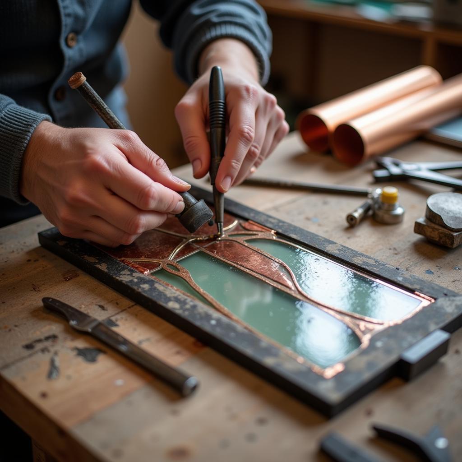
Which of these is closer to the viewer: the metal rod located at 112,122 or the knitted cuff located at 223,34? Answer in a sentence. Of the two, the metal rod located at 112,122 and the knitted cuff located at 223,34, the one nearest the camera is the metal rod.
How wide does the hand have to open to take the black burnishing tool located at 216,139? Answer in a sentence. A gripper closing on the black burnishing tool located at 216,139 needs an opening of about 0.5 inches.
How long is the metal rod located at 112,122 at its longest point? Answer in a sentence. The object referred to as the metal rod located at 112,122 is roughly 6.6 inches long.
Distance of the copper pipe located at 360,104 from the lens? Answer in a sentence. The distance from the camera to the copper pipe located at 360,104 is 37.1 inches.
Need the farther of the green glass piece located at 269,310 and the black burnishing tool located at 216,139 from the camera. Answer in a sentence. Of the pair the green glass piece located at 269,310 and the black burnishing tool located at 216,139, the one farther out is the black burnishing tool.
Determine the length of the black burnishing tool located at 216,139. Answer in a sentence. At full length, the black burnishing tool located at 216,139 measures close to 6.0 inches.
